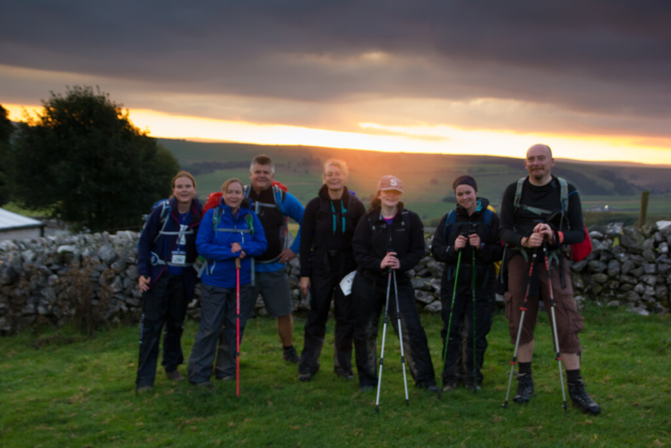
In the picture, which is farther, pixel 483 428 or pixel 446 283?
pixel 446 283

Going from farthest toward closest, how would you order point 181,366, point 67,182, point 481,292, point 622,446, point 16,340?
1. point 67,182
2. point 16,340
3. point 181,366
4. point 481,292
5. point 622,446

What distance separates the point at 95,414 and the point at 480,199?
4698mm

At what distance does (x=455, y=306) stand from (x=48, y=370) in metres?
5.41

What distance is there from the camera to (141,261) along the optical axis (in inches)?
224

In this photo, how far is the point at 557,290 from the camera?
5.05 m

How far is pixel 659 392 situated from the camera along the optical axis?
556cm

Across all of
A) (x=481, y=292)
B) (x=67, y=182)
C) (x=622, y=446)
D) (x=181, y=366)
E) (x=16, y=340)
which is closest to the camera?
(x=622, y=446)

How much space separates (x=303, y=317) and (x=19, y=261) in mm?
5025

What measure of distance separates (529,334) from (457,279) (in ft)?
3.05

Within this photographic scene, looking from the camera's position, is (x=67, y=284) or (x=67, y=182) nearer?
(x=67, y=284)

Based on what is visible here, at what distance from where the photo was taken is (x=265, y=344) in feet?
25.6

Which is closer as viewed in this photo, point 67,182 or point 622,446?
point 622,446

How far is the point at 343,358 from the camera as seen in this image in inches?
245

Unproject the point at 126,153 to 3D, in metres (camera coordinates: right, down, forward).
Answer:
(-14.67, -4.93, 35.44)

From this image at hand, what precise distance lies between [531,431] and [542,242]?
1764 millimetres

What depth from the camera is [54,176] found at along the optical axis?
34.1 m

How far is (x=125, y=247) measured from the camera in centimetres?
902

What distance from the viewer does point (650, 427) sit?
4.71 m

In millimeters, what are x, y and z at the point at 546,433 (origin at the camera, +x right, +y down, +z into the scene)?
(1924, 1909, 4590)

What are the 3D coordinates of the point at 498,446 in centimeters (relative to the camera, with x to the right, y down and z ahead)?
(142, 193, 439)

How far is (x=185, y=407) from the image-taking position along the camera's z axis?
17.5 feet

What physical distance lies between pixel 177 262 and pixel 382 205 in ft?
7.99
